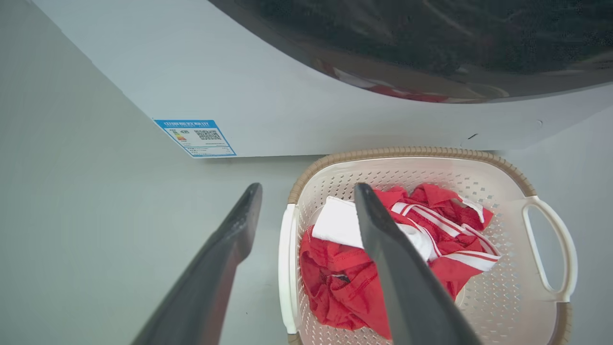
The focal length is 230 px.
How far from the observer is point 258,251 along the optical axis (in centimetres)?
36.4

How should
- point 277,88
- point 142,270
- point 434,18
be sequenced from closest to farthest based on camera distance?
point 434,18 < point 277,88 < point 142,270

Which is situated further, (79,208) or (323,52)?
(79,208)

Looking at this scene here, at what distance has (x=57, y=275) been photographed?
0.316 meters

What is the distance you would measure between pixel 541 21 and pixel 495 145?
30.3cm

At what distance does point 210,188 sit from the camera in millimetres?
390

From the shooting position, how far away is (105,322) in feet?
1.005

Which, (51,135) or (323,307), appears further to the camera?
(51,135)

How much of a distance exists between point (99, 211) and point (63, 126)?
0.598ft

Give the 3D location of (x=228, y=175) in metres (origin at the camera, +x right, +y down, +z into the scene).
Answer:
(-0.136, -0.014, 0.399)

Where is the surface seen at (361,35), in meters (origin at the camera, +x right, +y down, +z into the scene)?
(0.035, -0.097, 0.151)

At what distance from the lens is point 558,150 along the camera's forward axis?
51.3 centimetres

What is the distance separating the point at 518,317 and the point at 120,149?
2.011ft

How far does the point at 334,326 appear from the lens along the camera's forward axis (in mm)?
284

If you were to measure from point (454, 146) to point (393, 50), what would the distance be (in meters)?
0.295

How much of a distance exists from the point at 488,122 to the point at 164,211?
0.501 m

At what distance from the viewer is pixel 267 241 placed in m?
0.371

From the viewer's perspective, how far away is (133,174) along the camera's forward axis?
380 mm

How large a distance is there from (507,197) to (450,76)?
19.2 centimetres

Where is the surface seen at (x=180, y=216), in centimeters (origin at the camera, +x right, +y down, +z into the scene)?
(-20.3, 5.3, 36.9)

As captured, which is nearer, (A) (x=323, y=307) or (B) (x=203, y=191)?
(A) (x=323, y=307)

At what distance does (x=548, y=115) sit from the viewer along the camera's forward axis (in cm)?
30.5

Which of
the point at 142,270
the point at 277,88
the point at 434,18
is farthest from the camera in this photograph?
the point at 142,270
